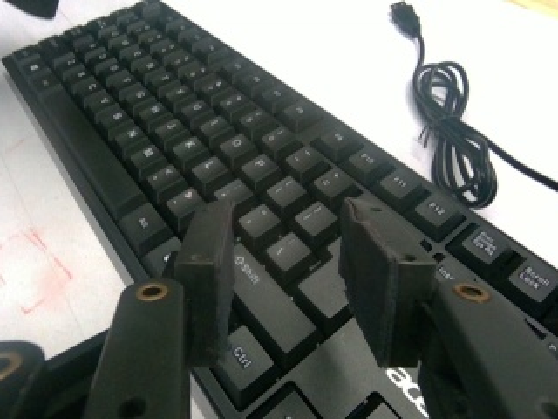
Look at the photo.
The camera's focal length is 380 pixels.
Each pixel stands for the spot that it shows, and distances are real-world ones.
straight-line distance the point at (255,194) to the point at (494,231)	9.7 cm
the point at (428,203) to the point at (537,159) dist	9.6 cm
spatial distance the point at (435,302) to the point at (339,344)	6.4 cm
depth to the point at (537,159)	21.2 cm
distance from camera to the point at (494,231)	15.3 cm
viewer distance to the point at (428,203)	16.2 cm
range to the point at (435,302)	7.3 cm
